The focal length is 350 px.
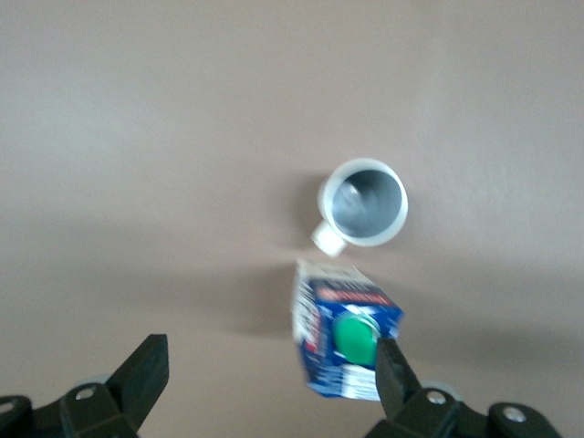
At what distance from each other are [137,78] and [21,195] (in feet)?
0.680

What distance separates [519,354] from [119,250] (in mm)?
548

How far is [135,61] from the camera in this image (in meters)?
0.436

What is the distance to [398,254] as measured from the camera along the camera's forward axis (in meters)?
0.462

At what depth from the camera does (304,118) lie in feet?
1.467

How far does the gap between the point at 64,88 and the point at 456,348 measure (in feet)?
1.987

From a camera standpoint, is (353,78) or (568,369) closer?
(353,78)

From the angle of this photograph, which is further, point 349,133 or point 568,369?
point 568,369

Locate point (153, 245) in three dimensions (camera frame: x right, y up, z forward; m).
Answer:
(-0.180, -0.029, 0.450)

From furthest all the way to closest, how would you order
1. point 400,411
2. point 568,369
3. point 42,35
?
point 568,369 > point 42,35 > point 400,411

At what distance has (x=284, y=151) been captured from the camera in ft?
1.472

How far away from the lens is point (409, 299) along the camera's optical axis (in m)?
0.466

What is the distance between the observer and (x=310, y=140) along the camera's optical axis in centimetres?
44.9

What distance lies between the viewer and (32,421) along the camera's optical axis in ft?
0.320

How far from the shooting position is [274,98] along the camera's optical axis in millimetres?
444

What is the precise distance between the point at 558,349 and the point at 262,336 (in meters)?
0.403

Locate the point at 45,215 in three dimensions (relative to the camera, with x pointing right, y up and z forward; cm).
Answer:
(-31.6, 0.9, 44.3)

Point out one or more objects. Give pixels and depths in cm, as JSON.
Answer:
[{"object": "milk", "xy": [347, 342], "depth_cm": 27.2}, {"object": "cup", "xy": [364, 203], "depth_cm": 45.6}]
